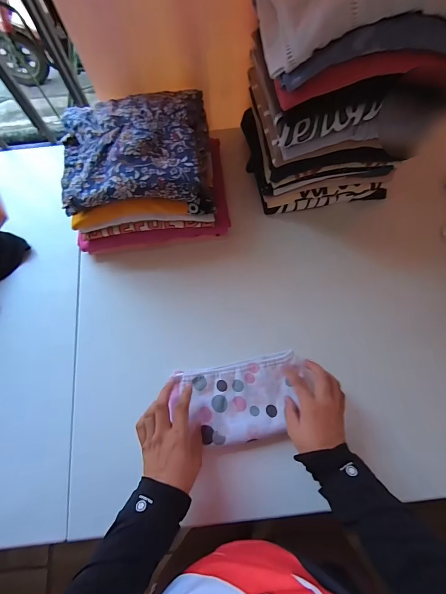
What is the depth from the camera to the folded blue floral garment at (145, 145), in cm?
52.0
